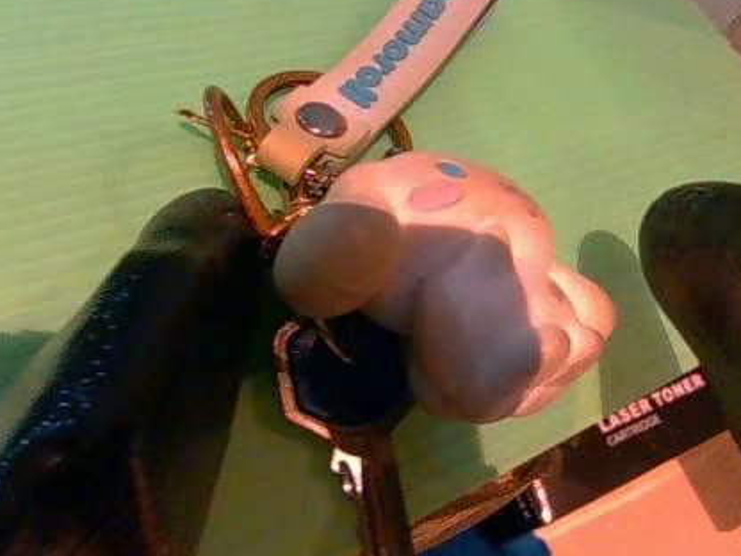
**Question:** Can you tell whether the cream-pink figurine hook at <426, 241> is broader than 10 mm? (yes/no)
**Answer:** yes

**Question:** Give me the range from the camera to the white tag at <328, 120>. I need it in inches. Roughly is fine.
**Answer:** 4

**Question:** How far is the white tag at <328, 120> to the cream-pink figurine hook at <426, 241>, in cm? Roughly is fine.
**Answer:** 3

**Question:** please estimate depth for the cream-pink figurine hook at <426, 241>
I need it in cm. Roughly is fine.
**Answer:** 9

